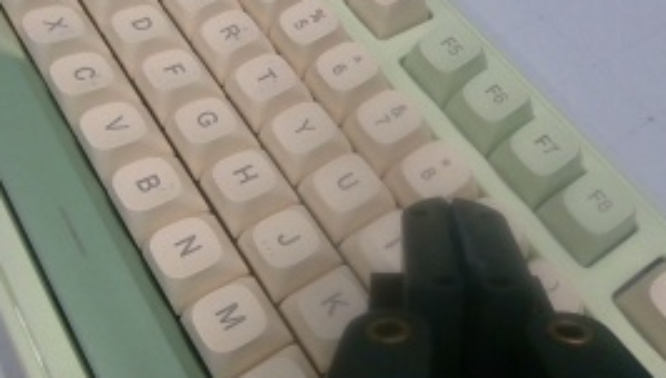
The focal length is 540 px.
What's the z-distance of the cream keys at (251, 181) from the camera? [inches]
5.0 inches.
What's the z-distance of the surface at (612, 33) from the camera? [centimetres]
The depth is 21.0 centimetres.
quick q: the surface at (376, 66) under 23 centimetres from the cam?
Yes
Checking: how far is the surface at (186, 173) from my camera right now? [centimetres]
It's about 13.4 centimetres away.
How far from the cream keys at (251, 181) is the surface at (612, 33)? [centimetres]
Roughly 16.6 centimetres in a straight line.
